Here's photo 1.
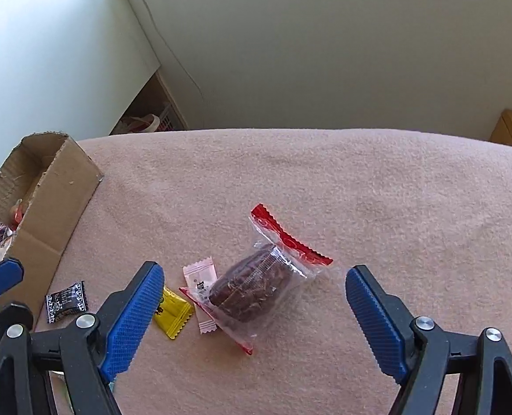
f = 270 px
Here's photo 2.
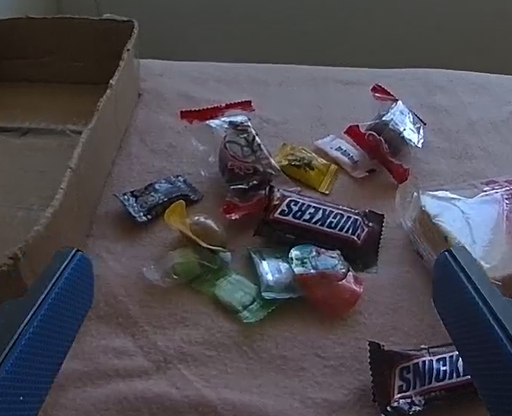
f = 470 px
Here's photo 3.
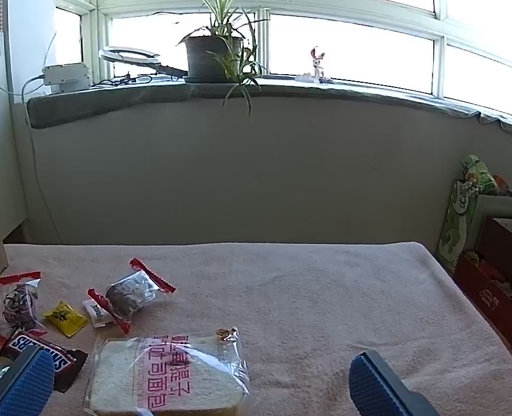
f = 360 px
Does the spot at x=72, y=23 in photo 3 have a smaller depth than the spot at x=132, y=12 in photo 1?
no
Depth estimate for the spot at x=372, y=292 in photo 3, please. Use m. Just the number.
0.378
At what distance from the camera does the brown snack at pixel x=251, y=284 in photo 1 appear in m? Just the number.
0.135
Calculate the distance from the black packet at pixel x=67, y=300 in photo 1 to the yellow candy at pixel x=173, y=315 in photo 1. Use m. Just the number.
0.106
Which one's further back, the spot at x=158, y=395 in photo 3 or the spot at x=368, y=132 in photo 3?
spot at x=368, y=132 in photo 3
